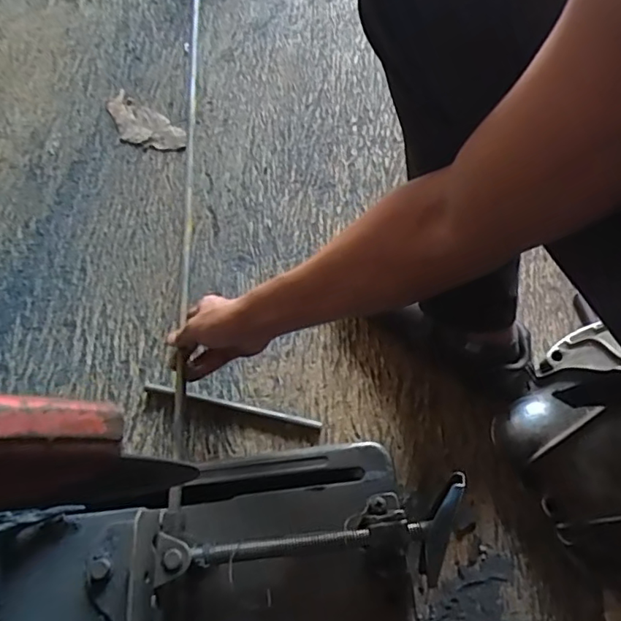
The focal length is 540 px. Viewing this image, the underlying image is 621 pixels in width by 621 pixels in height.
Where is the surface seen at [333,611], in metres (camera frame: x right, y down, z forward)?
(0.023, 0.287, 0.522)

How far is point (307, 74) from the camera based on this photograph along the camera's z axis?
0.857m

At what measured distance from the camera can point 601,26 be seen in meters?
0.224

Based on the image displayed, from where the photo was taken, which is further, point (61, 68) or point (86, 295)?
point (61, 68)

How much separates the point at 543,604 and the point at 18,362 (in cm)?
68.1

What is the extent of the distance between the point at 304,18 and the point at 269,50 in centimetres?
8.7

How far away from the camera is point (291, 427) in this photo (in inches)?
25.64

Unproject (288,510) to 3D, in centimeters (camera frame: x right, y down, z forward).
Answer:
(-2.1, 20.2, 55.5)

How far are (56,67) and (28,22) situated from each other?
0.409ft

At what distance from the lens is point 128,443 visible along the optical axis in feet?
2.175

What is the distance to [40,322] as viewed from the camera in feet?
2.398

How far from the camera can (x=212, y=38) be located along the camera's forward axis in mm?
895

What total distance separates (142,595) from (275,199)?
0.506m

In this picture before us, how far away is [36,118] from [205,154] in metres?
0.287

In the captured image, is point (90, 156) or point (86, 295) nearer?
point (86, 295)

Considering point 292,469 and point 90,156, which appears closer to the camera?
point 292,469

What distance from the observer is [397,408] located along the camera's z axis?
65.4 centimetres

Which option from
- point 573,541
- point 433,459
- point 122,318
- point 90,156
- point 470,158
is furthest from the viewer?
point 90,156

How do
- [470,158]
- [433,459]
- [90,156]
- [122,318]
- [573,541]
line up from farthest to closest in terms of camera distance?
[90,156]
[122,318]
[433,459]
[573,541]
[470,158]

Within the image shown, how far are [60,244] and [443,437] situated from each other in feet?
1.896

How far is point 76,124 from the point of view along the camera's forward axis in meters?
0.846

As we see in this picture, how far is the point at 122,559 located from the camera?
0.534m

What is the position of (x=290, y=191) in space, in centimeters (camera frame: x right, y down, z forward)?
(-2.8, -17.3, 77.8)
